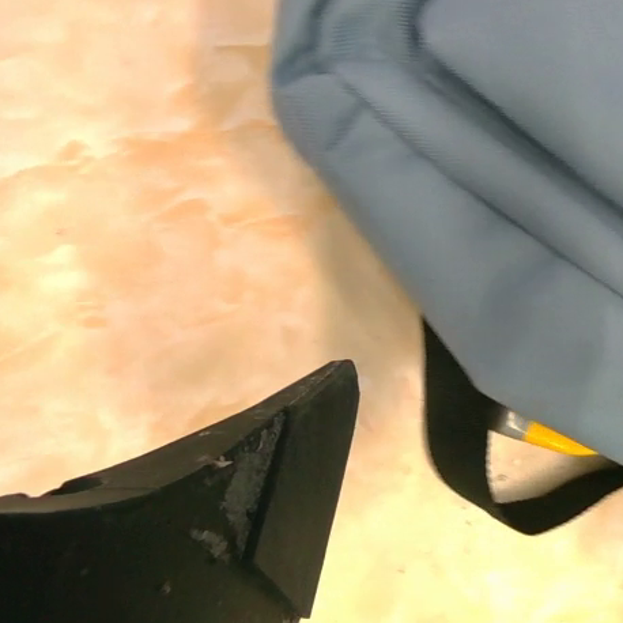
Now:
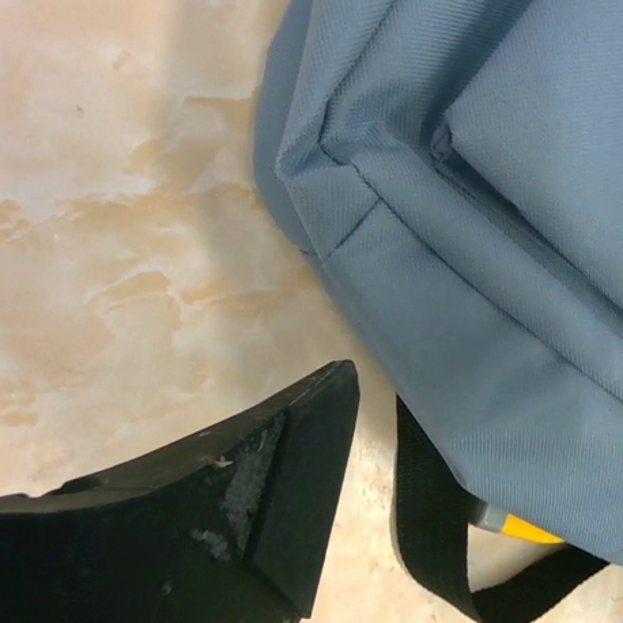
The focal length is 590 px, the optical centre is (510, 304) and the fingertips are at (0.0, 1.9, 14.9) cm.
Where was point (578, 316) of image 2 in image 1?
[576, 216]
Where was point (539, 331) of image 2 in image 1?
[539, 233]
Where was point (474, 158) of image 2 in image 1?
[452, 63]
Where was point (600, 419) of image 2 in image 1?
[608, 319]
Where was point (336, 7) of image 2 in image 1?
out of view
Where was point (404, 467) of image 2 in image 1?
[431, 377]
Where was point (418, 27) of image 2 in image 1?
out of view
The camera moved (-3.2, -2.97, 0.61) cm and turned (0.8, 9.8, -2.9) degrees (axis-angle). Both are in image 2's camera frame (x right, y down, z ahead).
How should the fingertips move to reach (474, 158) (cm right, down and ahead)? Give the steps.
In image 1: (452, 63)
Lens distortion: small
Corrected for the turn = (452, 63) rotated by (-0.8, -9.8, 2.9) degrees = (361, 60)
Parallax in x = 361 − 474 = -113 px
Pixels from centre = 361 − 510 = -149 px
Depth = (focal length × move right − pixels from centre × move ahead) ÷ parallax = (590 × (-3.2) − (-149) × 0.61) ÷ (-113) = (-1888 − (-90.89)) ÷ (-113) = -1797.11 ÷ (-113) = 15.9 cm
Right of the camera = (x − centre x) × depth ÷ focal length = (474 − 510) × 15.9 ÷ 590 = -1.0 cm
Down from the camera = (y − centre y) × depth ÷ focal length = (158 − 304) × 15.9 ÷ 590 = -3.9 cm
From the fingertips = (right, down, depth) − fingertips = (-1.0, -3.9, 15.9) − (0.0, 1.9, 14.9) = (-1.0, -5.8, 1.0) cm
Would closing now pinch that exact spot? no
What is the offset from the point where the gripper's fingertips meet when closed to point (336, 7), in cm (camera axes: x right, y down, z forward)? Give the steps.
In image 1: out of view, so can't triangulate
Depth by eye ≈ 14.6 cm
Right of the camera = (x − centre x) × depth ÷ focal length = (336 − 510) × 14.6 ÷ 590 = -4.3 cm
Down from the camera = (y − centre y) × depth ÷ focal length = (7 − 304) × 14.6 ÷ 590 = -7.3 cm
From the fingertips = (right, down, depth) − fingertips = (-4.3, -7.3, 14.6) − (0.0, 1.9, 14.9) = (-4.3, -9.2, -0.3) cm
Would closing now pinch that exact spot? no
